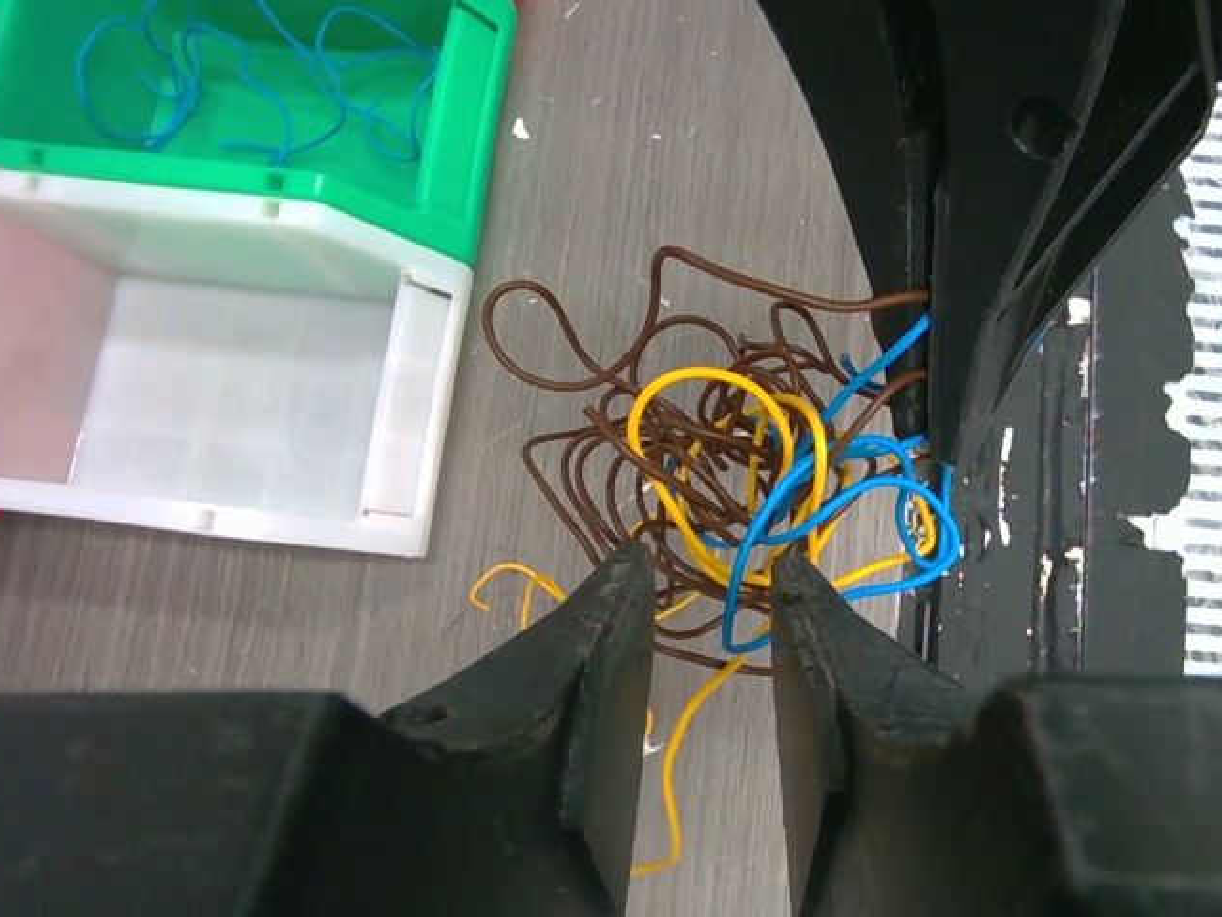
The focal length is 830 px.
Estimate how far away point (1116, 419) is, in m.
0.352
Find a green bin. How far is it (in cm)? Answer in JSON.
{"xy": [21, 128], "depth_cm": 31.4}
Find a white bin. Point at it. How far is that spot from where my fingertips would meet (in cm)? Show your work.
Where the fingertips would meet: pixel (707, 563), depth ≈ 14.9 cm
White bin: pixel (184, 344), depth ≈ 36.4 cm
Ahead = object depth - fingertip depth = 36.4 - 14.9 = 21.5 cm
Right of the fingertips ≈ -23.7 cm
Down from the fingertips ≈ -7.1 cm
Distance = √(ahead² + right² + down²) = √(21.5² + (-23.7)² + (-7.1)²) = 32.8 cm
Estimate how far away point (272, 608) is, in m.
0.347
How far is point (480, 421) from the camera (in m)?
0.358
